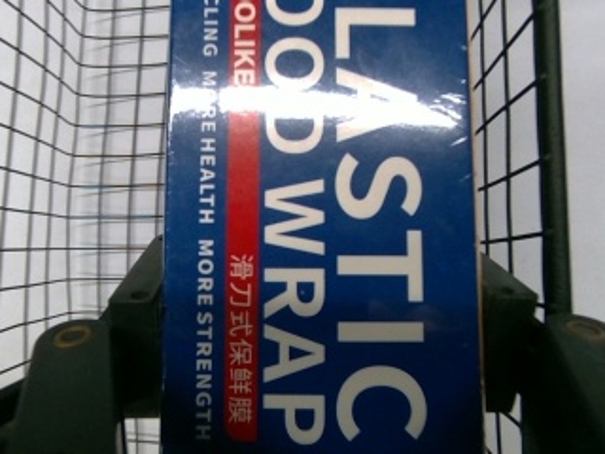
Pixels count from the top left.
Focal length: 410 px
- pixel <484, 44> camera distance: 15.7 cm.
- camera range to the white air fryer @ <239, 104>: Not visible.
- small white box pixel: Not visible.
